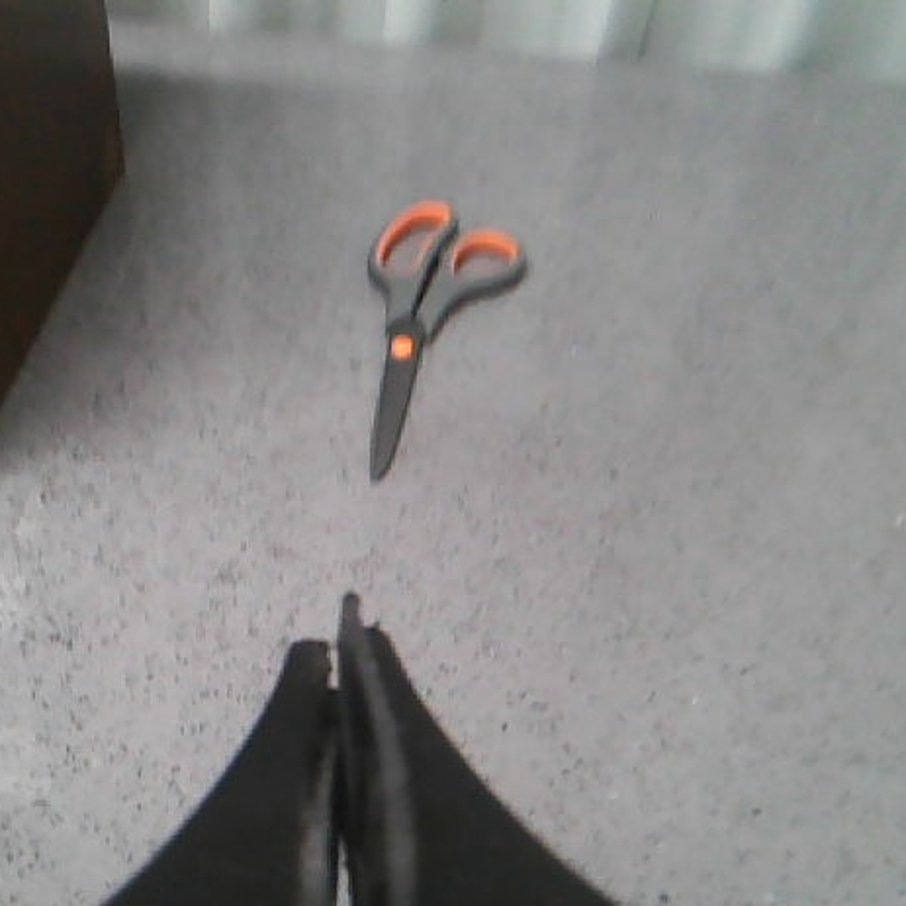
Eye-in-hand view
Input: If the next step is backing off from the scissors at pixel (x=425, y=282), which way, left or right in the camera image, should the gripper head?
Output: left
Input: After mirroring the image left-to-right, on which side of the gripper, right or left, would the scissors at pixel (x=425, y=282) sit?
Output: left
